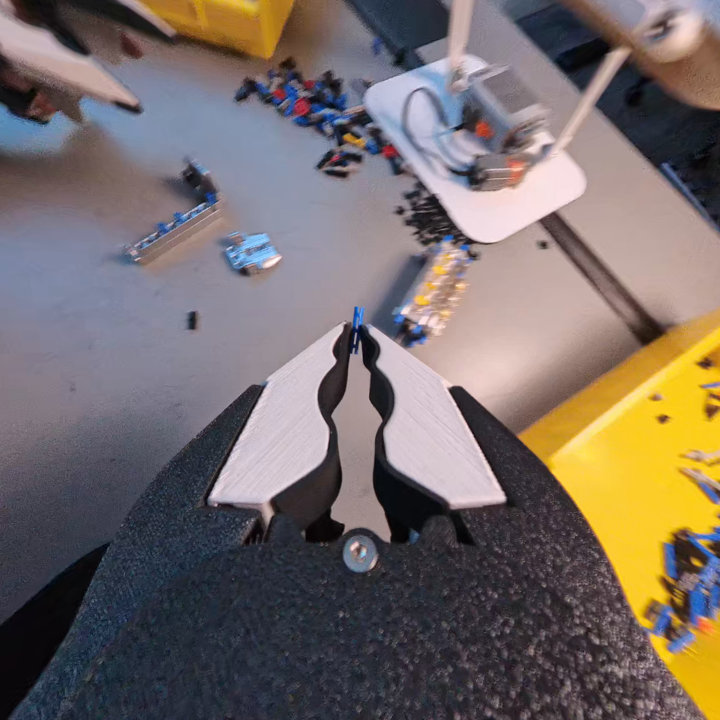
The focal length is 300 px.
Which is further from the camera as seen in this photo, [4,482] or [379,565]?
[4,482]

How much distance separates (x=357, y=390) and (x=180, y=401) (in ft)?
0.469

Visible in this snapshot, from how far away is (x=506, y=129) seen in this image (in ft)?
0.956

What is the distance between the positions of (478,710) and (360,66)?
1.620 feet

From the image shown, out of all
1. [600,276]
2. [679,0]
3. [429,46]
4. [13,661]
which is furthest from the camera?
[429,46]

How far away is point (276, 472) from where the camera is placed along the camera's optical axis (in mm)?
70

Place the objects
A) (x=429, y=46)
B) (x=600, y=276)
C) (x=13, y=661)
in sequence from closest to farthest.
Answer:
1. (x=13, y=661)
2. (x=600, y=276)
3. (x=429, y=46)

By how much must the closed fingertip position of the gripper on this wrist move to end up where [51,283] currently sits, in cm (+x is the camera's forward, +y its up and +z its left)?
(10.2, 5.0, 26.0)

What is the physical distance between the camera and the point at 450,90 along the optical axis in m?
0.342

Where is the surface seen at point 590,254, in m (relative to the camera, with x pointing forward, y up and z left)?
(0.314, 0.109, -0.239)

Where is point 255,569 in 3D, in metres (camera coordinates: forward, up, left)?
(0.050, -0.034, 0.017)

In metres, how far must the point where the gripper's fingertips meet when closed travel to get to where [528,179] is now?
0.309

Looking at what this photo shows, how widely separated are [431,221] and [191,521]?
1.037 feet

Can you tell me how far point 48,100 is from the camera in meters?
0.215

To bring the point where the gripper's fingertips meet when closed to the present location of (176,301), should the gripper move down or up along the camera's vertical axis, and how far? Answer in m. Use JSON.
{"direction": "up", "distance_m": 0.036}

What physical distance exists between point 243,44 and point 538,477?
18.65 inches

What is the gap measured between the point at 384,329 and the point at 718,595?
1.098 ft

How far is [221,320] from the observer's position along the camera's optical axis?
0.858 ft

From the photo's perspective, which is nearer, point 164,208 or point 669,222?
point 164,208

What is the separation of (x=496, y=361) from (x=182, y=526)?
10.65 inches

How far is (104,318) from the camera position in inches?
9.91

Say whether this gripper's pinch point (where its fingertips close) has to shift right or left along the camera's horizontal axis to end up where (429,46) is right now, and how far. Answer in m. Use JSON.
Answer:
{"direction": "right", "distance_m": 0.085}

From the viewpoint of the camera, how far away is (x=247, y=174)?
0.299 meters

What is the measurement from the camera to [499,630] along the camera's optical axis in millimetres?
43

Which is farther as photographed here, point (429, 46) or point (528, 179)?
point (429, 46)

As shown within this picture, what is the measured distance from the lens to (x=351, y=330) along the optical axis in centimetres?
13.3

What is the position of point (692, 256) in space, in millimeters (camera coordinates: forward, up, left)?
(326, 112, -360)
